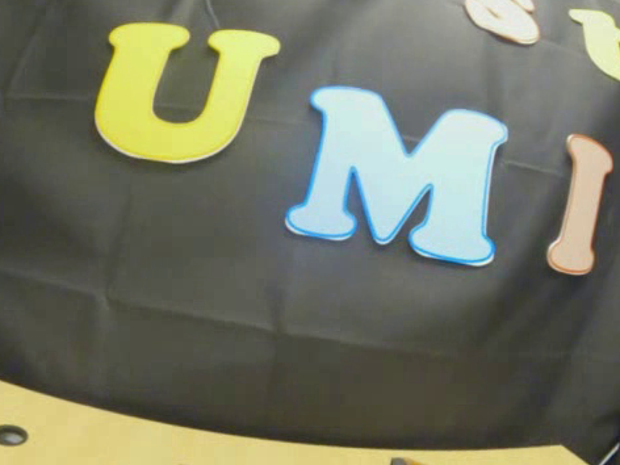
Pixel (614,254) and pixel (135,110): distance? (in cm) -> 120.7 centimetres
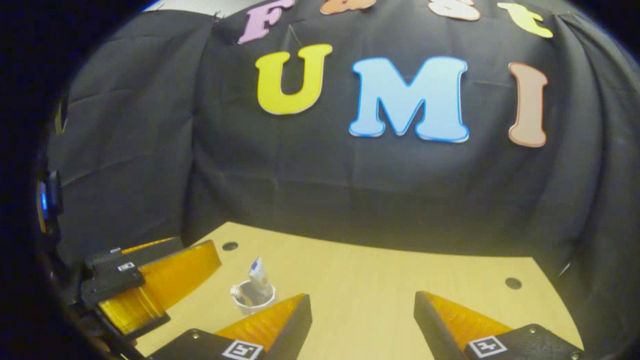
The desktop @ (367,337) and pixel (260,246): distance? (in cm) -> 45.2 centimetres
